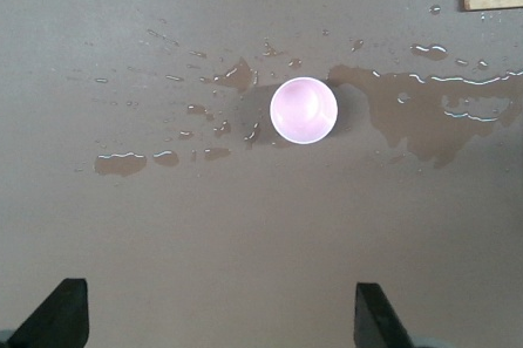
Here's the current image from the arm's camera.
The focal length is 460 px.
gripper aperture needed for the pink cup? In centimeters, please. Digits only.
Answer:
8.4
The pink cup is how far from the camera? In centimeters, please. Digits only.
Answer:
57.4
